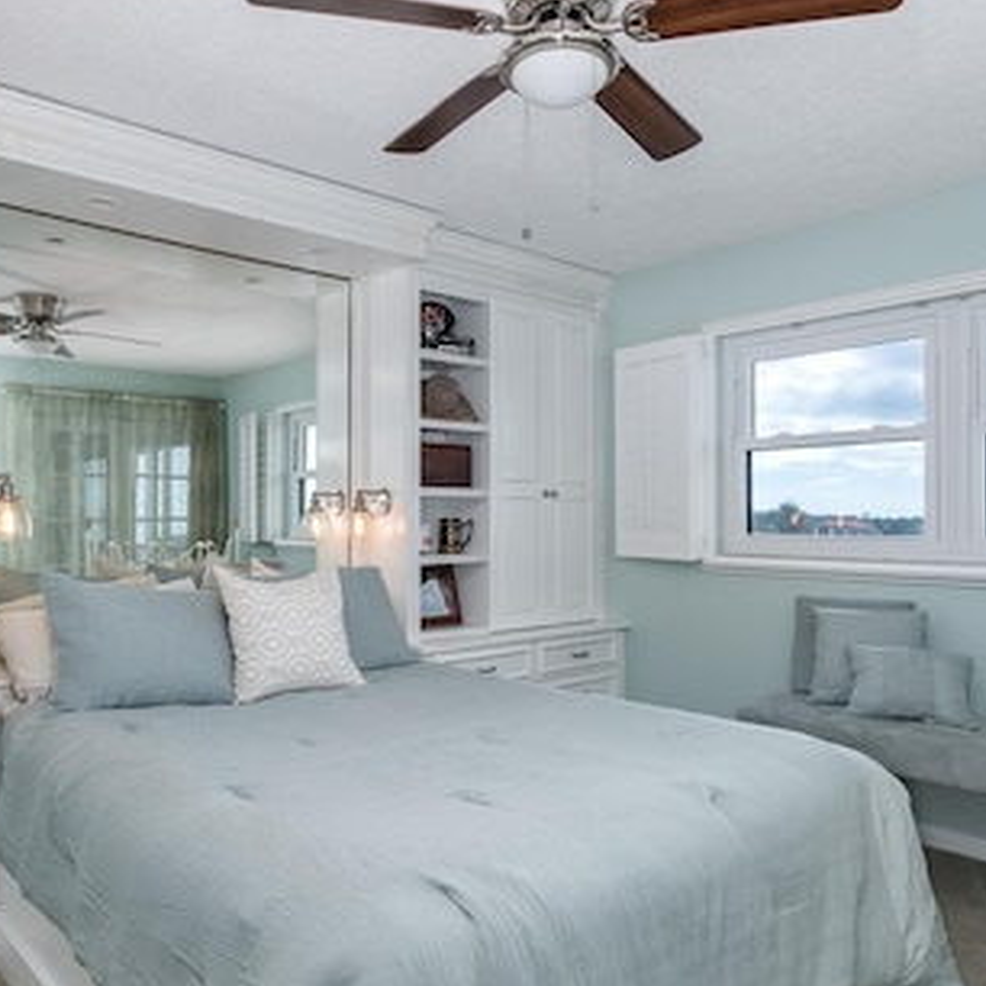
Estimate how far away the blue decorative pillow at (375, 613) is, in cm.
328.3
